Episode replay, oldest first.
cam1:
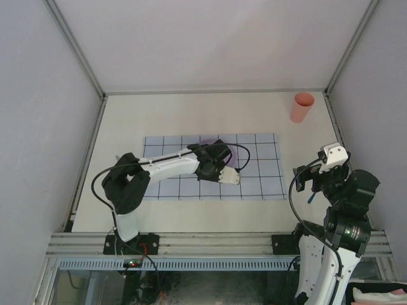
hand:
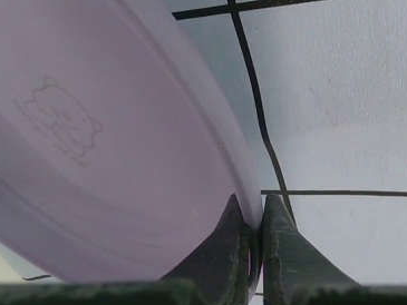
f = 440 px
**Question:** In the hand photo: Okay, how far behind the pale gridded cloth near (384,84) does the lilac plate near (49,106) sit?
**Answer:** ~0.046 m

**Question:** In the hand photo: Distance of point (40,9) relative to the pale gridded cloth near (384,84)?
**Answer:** ~0.112 m

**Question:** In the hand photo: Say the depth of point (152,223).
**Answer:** ~0.195 m

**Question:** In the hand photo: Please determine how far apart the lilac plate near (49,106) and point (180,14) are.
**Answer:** ~0.068 m

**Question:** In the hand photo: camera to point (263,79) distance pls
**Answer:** ~0.149 m

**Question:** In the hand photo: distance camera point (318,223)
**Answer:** ~0.188 m

